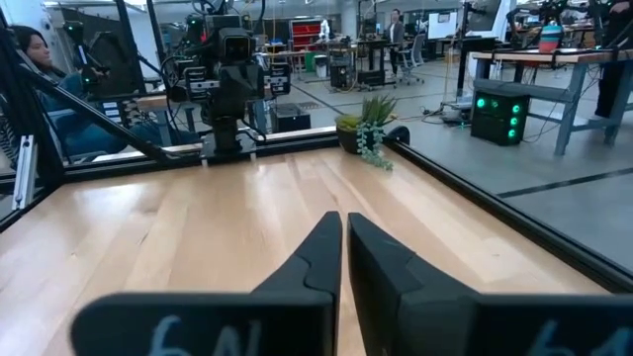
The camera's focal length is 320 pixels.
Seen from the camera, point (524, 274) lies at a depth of 328 millimeters.
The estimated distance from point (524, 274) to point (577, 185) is 2671 millimeters.
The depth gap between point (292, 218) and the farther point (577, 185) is 1891 millimeters.
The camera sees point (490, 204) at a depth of 455 millimeters.
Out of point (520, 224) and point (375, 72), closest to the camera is point (520, 224).
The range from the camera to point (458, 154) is 3139 millimeters.
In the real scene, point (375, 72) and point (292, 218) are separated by 4952 millimeters, point to point.
